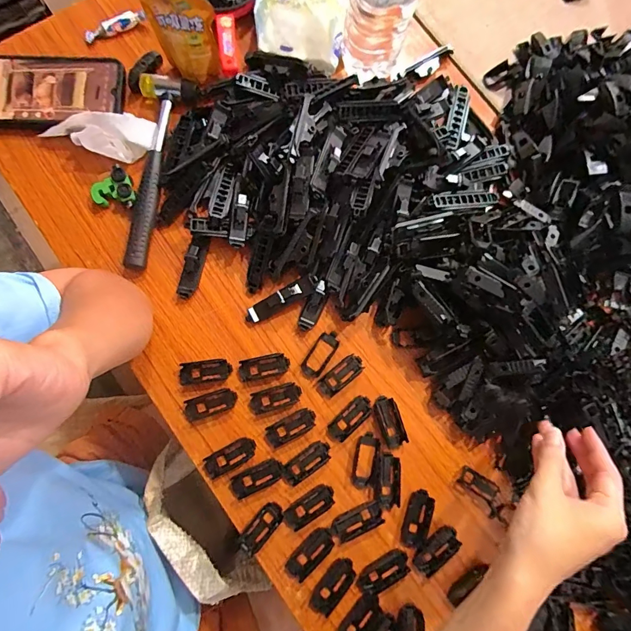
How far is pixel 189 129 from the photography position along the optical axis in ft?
1.370

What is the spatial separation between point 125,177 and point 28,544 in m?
0.331

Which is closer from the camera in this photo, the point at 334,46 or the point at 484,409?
the point at 484,409

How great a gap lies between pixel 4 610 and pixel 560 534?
35.3 centimetres

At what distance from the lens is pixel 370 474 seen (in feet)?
1.274

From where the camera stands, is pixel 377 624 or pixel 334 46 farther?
pixel 334 46

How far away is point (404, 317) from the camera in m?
0.411

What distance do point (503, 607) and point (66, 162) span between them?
560 mm

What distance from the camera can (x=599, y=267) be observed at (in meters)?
0.421

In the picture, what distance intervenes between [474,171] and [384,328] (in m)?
0.202

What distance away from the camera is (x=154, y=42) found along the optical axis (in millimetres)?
467

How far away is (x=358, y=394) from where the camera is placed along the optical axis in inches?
15.67

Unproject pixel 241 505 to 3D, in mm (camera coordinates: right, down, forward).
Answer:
(-71, 182, 376)

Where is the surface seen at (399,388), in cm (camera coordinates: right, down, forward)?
(8.7, 7.5, 40.5)

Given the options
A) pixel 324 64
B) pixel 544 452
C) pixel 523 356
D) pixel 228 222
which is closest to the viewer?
pixel 544 452

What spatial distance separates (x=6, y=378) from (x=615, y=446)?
17.36 inches

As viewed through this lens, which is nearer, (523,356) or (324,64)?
(523,356)

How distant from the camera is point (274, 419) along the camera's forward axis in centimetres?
39.1

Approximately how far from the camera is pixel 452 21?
1.588ft

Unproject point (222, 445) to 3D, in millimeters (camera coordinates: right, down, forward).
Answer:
(-91, 128, 384)

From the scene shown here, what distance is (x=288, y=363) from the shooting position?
0.400 m

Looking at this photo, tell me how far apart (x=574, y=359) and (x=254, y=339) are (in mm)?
316

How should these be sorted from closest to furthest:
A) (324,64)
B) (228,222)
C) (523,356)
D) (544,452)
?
(544,452) < (523,356) < (228,222) < (324,64)
